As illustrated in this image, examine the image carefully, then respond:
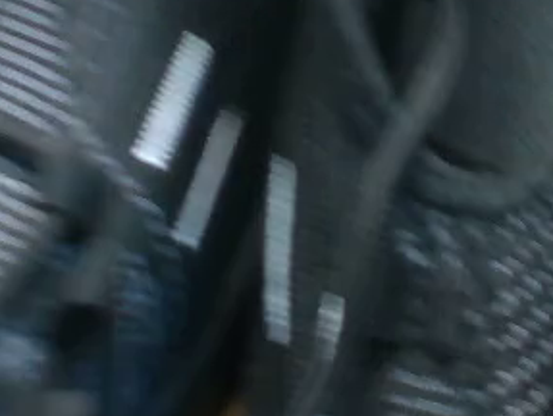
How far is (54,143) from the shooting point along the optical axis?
6.86 inches

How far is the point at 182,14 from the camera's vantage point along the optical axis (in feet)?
0.654

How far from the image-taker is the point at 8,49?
183 millimetres

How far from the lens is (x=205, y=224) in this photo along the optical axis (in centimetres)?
19.2

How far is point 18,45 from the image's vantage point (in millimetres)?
184

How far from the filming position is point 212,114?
0.651 feet

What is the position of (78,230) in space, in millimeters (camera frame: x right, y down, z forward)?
(-29, 3, 172)

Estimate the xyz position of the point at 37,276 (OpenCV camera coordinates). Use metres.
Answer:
(-0.034, 0.010, 0.166)

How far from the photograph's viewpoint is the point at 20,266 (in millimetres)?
165

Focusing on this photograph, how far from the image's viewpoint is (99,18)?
0.191m

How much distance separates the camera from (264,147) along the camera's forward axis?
8.16 inches

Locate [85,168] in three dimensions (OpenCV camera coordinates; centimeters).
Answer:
(-2.9, -0.6, 17.5)
